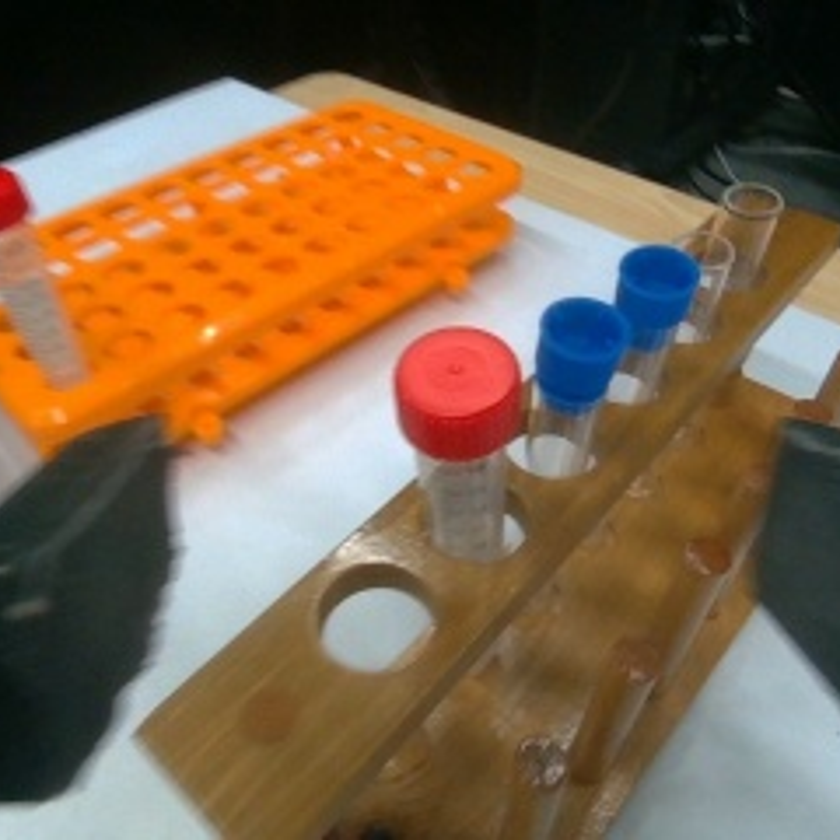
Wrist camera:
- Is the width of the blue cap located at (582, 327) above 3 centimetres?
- No.
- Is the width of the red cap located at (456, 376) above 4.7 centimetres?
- No.
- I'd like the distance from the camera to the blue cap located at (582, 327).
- 14.3 centimetres.
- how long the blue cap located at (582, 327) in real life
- 2.1 centimetres.
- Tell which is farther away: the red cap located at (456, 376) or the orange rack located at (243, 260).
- The orange rack.
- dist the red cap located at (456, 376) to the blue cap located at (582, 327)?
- 3.4 centimetres.
